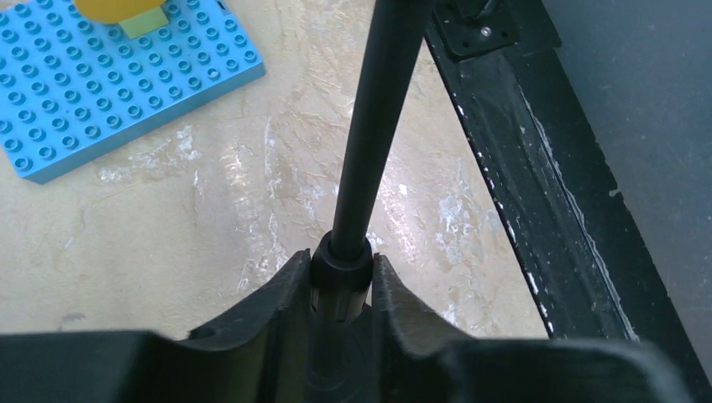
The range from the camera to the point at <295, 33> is 31.9 centimeters.
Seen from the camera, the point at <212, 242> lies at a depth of 27.5 centimeters.
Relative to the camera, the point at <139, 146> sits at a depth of 28.2 centimeters.
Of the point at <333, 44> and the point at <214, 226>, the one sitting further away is the point at <333, 44>.
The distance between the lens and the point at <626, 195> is 31.8 centimeters.
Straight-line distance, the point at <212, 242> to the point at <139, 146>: 9.7 centimeters.
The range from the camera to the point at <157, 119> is 27.9 centimeters.
